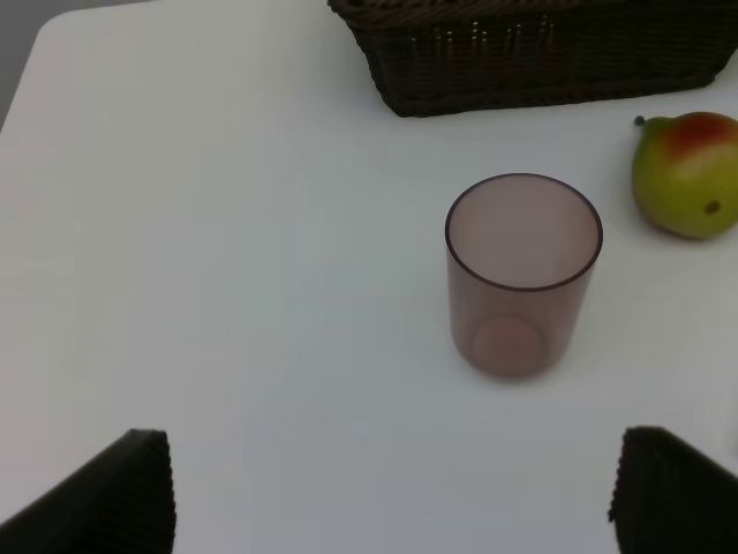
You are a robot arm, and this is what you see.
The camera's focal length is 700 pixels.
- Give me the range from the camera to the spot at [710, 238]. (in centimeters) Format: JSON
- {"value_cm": 43.8}
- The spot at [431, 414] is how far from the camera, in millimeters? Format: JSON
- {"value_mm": 379}
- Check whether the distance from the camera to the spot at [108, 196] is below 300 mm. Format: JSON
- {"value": false}
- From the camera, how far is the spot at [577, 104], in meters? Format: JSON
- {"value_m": 0.508}
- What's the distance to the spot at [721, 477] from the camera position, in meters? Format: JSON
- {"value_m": 0.100}
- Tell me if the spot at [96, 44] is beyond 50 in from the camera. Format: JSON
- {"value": false}
